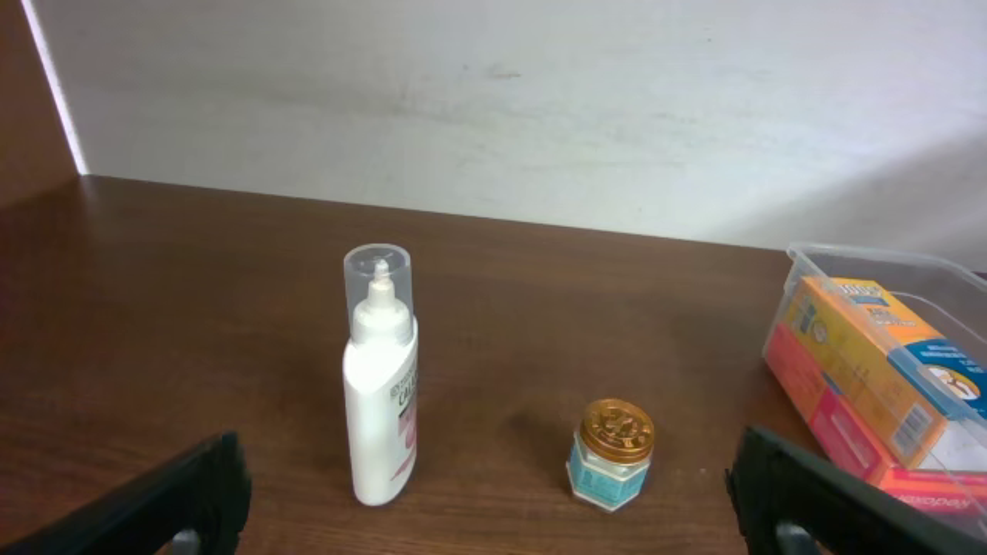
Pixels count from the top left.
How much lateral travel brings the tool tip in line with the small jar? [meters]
right: 0.061
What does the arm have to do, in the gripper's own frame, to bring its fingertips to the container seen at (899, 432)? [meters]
right: 0.232 / down: 0.131 / forward: 0.145
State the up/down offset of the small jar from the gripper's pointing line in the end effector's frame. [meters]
down: 0.133
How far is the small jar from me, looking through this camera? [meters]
0.266
